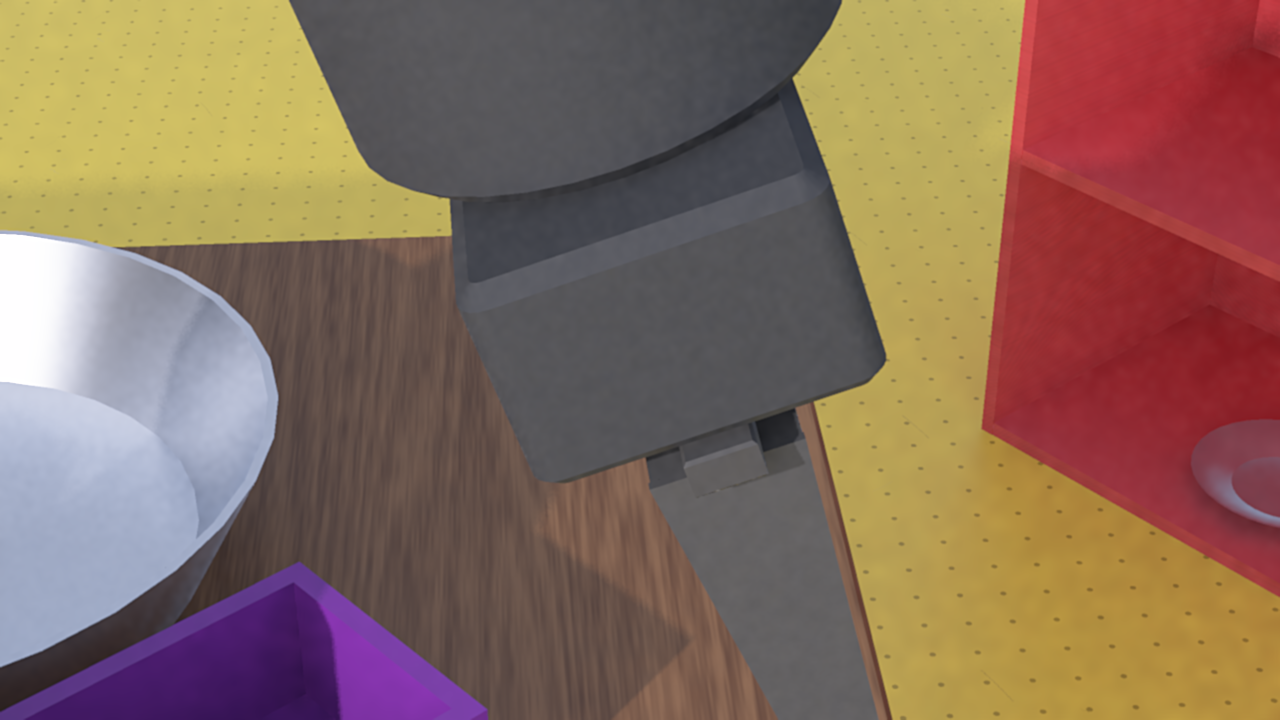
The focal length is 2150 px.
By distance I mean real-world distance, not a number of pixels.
Going straight from the spot at pixel [803, 52] to the spot at pixel [740, 497] covers 59 mm.
The z-distance from the camera to the spot at pixel [740, 497] is 287 mm.
The depth of the spot at pixel [1237, 403] is 1836 mm.
Looking through the camera, the spot at pixel [232, 605] is about 546 mm away.
With the spot at pixel [803, 52] set to zero depth, the spot at pixel [863, 586] sits at 1371 mm.
The distance between the lens and the spot at pixel [549, 173] is 268 mm.
Looking through the camera, the spot at pixel [43, 483] is about 654 mm away.
